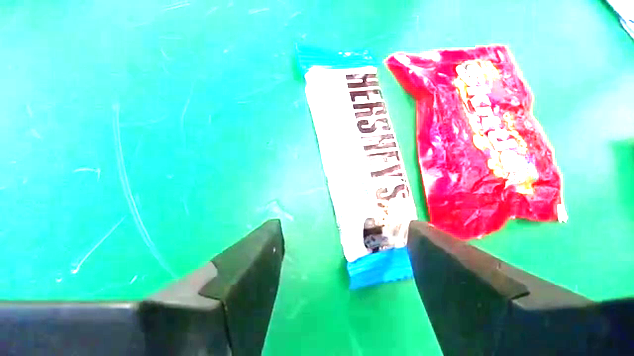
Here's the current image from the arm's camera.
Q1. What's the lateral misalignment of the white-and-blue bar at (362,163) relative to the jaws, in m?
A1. 0.005 metres to the right.

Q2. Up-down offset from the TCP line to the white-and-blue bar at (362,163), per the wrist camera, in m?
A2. 0.022 metres up.

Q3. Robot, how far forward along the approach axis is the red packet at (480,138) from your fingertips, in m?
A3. 0.027 metres.

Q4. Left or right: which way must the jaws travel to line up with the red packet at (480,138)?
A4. Right.

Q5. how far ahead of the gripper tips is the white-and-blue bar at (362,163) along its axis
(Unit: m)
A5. 0.012 metres.

